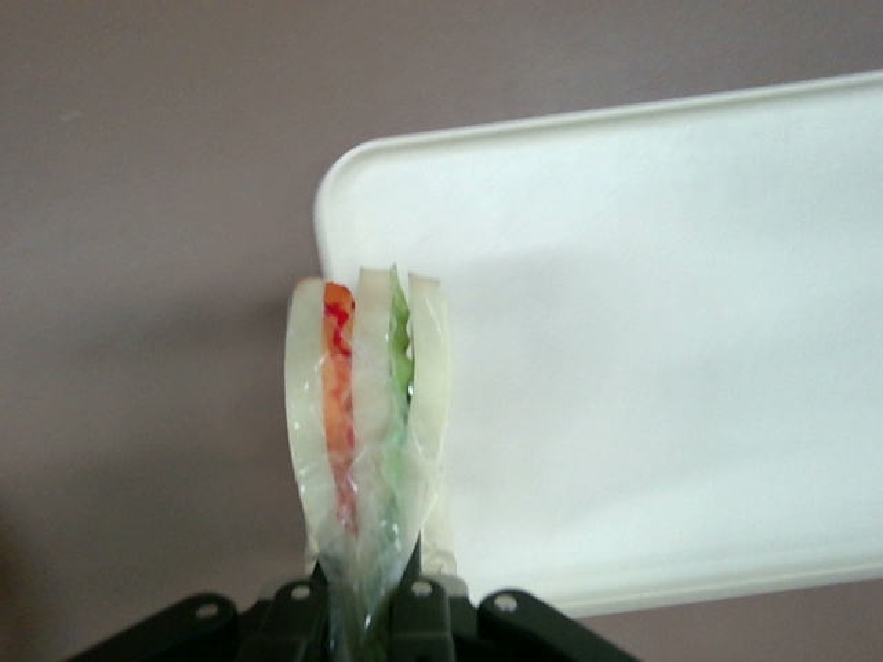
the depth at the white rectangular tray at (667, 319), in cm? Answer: 28.0
